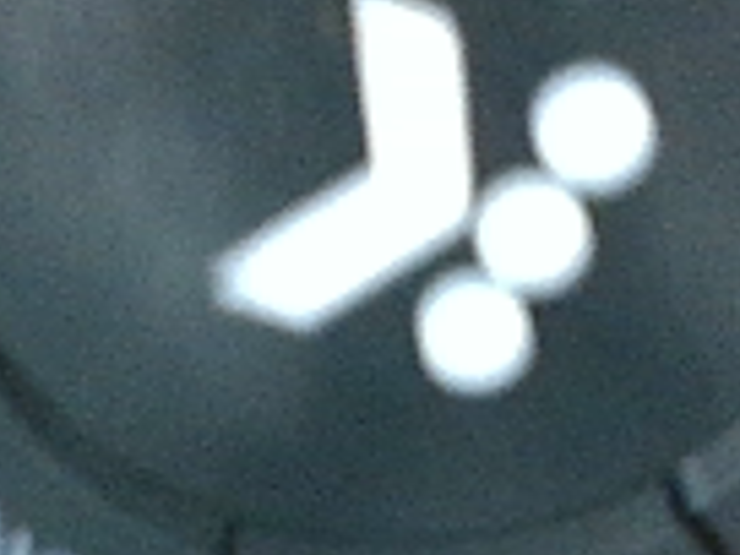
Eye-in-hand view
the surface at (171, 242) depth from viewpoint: 6.7 cm
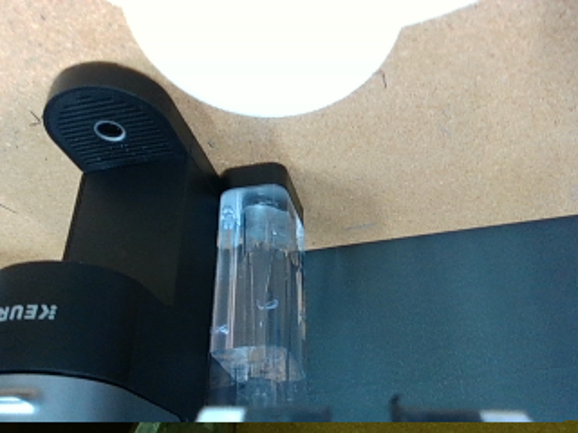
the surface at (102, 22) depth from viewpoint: 45.5 cm
